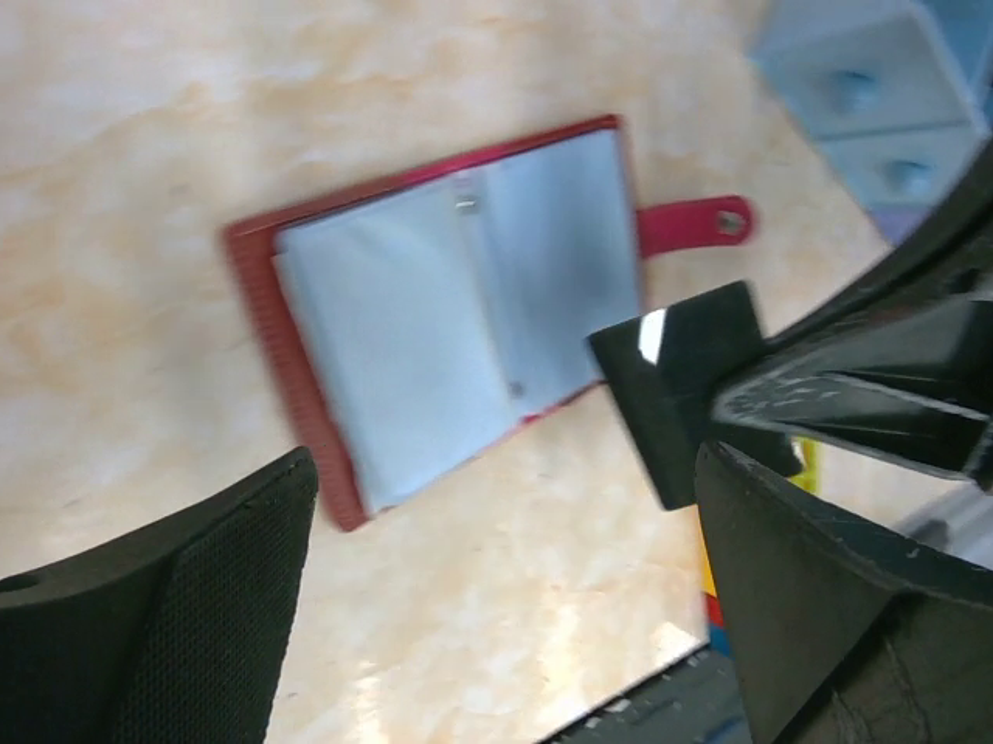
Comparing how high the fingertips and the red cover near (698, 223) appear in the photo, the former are lower.
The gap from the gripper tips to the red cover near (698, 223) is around 17.5 centimetres.
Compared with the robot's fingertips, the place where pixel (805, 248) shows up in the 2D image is higher.
